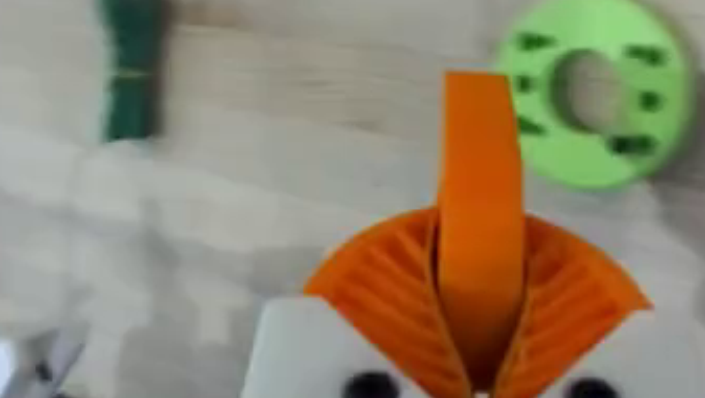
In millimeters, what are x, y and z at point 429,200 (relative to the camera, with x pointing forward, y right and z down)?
(404, 41, 1)

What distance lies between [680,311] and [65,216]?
42.7 centimetres

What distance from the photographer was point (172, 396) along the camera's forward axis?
0.544 m

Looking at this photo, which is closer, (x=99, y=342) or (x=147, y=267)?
(x=147, y=267)

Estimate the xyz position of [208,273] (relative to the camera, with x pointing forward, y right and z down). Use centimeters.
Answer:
(50.7, -9.0, 4.7)

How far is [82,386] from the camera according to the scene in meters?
0.600

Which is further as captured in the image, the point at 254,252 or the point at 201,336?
the point at 201,336

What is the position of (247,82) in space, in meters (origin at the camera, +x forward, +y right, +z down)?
(0.464, -0.060, -0.069)

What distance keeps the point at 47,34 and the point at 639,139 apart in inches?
16.42

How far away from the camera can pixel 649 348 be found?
0.121 m

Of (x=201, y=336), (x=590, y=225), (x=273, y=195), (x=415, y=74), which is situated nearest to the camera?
(x=590, y=225)

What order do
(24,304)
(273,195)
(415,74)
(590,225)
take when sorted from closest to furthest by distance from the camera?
1. (590,225)
2. (415,74)
3. (273,195)
4. (24,304)

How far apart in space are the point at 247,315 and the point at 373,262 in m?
0.351

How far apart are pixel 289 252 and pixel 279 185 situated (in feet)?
0.132

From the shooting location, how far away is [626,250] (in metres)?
0.346

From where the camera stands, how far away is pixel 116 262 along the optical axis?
0.556m

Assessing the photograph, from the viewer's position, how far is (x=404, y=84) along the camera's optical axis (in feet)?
1.323

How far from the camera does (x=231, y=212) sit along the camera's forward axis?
48.7 centimetres

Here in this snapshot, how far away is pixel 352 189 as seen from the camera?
432 millimetres

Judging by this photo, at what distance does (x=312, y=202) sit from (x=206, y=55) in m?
0.114

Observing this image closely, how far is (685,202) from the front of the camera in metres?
0.328

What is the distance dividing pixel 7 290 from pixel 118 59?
0.245 m
